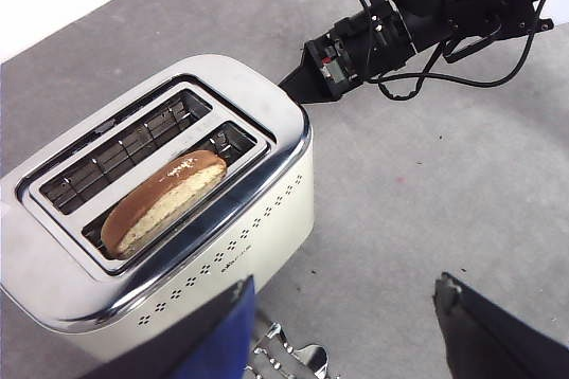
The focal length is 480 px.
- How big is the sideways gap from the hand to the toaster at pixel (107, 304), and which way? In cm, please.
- Compared with the fingertips, the toaster at pixel (107, 304) sits off to the side by 15.9 cm left.
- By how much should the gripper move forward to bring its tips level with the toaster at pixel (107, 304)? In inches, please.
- Along the gripper's pointing direction, the toaster at pixel (107, 304) lies ahead of the fingertips by 6.3 in.
